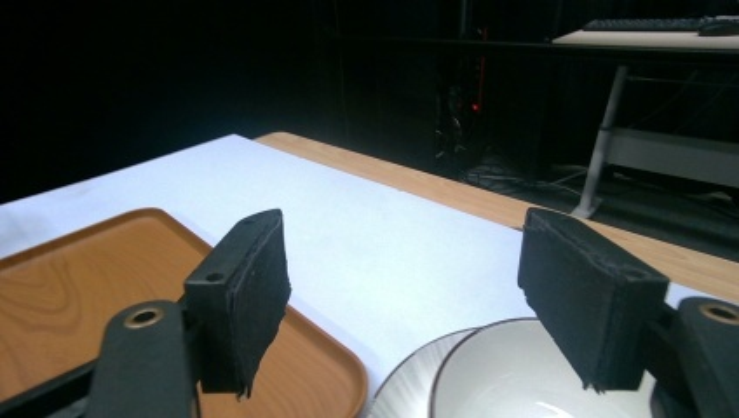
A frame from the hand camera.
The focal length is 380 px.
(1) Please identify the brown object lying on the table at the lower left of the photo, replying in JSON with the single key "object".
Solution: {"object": "tray"}
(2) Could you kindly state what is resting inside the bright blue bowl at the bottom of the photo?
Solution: The bowl at the bottom of the photo is white rather than bright blue, and nothing can be seen resting inside the visible part of it.
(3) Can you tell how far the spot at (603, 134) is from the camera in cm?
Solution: approximately 144.0 centimetres
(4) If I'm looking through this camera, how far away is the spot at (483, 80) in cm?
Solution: approximately 196.0 centimetres
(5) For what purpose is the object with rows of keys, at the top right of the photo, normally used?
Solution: Typing on a computer
